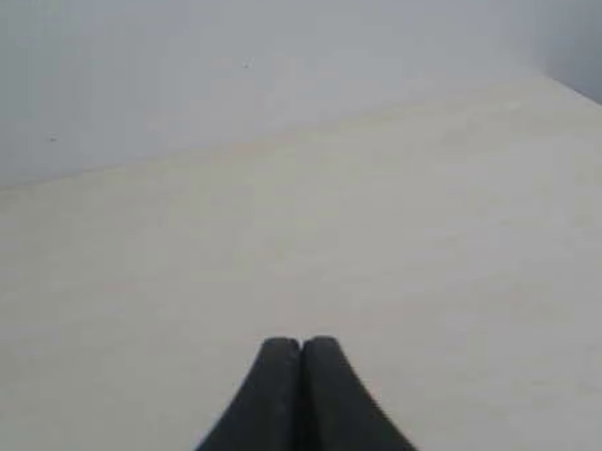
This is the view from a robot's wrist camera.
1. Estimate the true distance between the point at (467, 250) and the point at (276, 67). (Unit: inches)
13.2 in.
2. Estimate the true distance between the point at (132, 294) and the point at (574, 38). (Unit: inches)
23.1 in.
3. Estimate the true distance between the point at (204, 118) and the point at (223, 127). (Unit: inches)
1.0 in.
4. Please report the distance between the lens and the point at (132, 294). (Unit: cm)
51.0 cm.
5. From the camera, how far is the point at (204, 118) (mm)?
742 mm.
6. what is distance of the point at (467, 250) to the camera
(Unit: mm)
502 mm.
